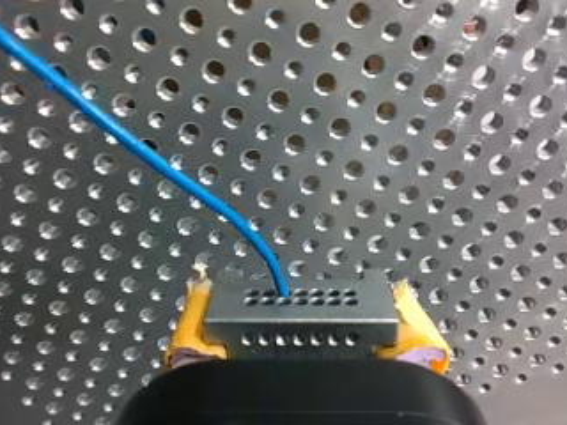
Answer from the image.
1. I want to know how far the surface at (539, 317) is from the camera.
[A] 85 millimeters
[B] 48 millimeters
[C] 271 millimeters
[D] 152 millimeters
[C]
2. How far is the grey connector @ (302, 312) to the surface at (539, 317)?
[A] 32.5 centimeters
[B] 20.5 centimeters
[B]
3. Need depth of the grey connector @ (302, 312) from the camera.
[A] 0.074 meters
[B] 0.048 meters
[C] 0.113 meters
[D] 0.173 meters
[C]
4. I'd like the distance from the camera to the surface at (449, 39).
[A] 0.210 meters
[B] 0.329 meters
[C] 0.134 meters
[A]
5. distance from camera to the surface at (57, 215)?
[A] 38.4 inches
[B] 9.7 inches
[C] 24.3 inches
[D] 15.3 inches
[B]
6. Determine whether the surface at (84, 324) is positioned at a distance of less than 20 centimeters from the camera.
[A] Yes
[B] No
[B]
